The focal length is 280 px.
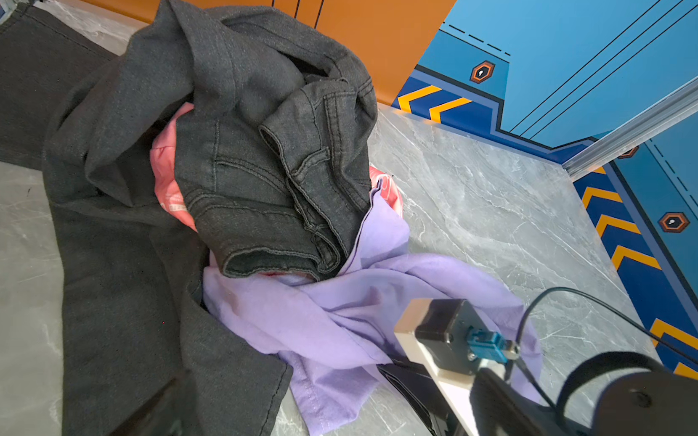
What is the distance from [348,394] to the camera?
30.8cm

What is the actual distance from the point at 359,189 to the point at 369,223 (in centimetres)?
3.6

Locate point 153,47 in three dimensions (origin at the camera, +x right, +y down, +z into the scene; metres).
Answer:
(-0.135, -0.109, 0.191)

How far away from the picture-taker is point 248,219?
22.4 cm

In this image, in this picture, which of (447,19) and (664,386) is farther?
(447,19)

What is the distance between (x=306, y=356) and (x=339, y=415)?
4.14 inches

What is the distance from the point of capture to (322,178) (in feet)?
0.905

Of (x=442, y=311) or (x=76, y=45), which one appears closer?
(x=442, y=311)

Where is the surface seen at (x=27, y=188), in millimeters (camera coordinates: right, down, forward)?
(-326, -28, 274)

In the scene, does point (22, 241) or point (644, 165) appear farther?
point (644, 165)

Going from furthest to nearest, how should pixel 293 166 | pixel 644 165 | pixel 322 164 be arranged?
pixel 644 165 → pixel 322 164 → pixel 293 166

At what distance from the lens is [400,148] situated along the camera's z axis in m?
0.549

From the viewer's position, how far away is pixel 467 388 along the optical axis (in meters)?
0.166

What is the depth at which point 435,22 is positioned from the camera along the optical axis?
19.60 inches

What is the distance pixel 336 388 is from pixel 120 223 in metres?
0.283

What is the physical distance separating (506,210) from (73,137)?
0.668 metres

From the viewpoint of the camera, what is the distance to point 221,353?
0.778ft

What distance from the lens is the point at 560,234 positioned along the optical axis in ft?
2.113

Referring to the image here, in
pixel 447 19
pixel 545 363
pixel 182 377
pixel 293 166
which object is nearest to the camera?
pixel 182 377

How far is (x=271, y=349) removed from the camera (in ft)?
0.849

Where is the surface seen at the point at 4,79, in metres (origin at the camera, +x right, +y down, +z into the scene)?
(-0.389, -0.146, 0.305)

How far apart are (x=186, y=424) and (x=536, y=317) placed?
22.22 inches

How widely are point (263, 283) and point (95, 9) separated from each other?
502 mm
